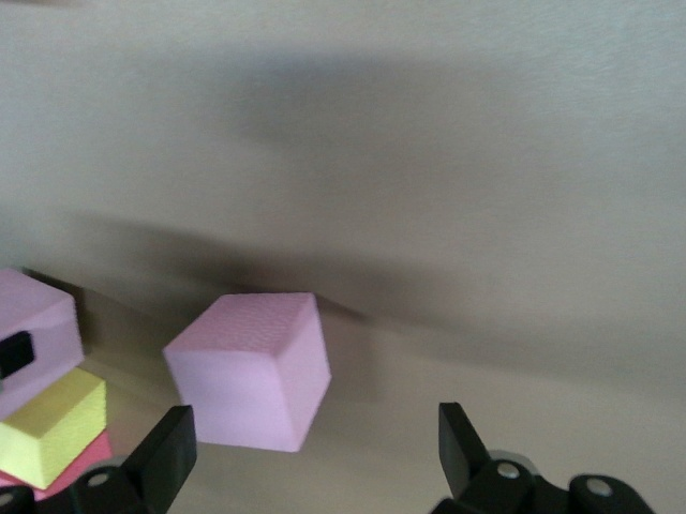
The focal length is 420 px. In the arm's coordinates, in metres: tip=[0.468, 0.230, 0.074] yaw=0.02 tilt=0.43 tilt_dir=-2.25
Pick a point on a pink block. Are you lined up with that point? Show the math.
Pink block: pixel (249, 364)
Going straight down, the gripper lands at: (364, 307)
Gap right in the picture ≈ -0.040 m
Gap up in the picture ≈ -0.002 m
Picture right, in the arm's axes = (cos(yaw), sin(yaw)) = (cos(0.02), sin(0.02)) = (1.000, 0.020)
Picture up, in the arm's axes = (-sin(yaw), cos(yaw)) = (-0.020, 1.000)
Move = gap right * picture right + gap up * picture up = -0.040 * (1.000, 0.020) + (-0.002) * (-0.020, 1.000) = (-0.040, -0.003) m
Goal = tip + move = (0.468, 0.230) + (-0.040, -0.003) = (0.428, 0.227) m
Length of the move = sqrt((-0.040)^2 + (-0.003)^2) = 0.040 m
Lined up (within 0.02 m)? 0.040 >= 0.02, so no
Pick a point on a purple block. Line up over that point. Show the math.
Purple block: pixel (34, 307)
Going straight down, the gripper lands at: (364, 307)
Gap right in the picture ≈ -0.205 m
Gap up in the picture ≈ -0.013 m
Picture right, in the arm's axes = (cos(yaw), sin(yaw)) = (cos(0.02), sin(0.02)) = (1.000, 0.020)
Picture up, in the arm's axes = (-sin(yaw), cos(yaw)) = (-0.020, 1.000)
Move = gap right * picture right + gap up * picture up = -0.205 * (1.000, 0.020) + (-0.013) * (-0.020, 1.000) = (-0.205, -0.017) m
Goal = tip + move = (0.468, 0.230) + (-0.205, -0.017) = (0.263, 0.213) m
Length of the move = sqrt((-0.205)^2 + (-0.017)^2) = 0.206 m
Lined up before moving (within 0.02 m)? 0.206 >= 0.02, so no
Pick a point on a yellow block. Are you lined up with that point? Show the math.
Yellow block: pixel (46, 434)
Going straight down, the gripper lands at: (364, 307)
Gap right in the picture ≈ -0.206 m
Gap up in the picture ≈ -0.100 m
Picture right, in the arm's axes = (cos(yaw), sin(yaw)) = (cos(0.02), sin(0.02)) = (1.000, 0.020)
Picture up, in the arm's axes = (-sin(yaw), cos(yaw)) = (-0.020, 1.000)
Move = gap right * picture right + gap up * picture up = -0.206 * (1.000, 0.020) + (-0.100) * (-0.020, 1.000) = (-0.204, -0.104) m
Goal = tip + move = (0.468, 0.230) + (-0.204, -0.104) = (0.264, 0.126) m
Length of the move = sqrt((-0.204)^2 + (-0.104)^2) = 0.229 m
Lined up (within 0.02 m)? 0.229 >= 0.02, so no
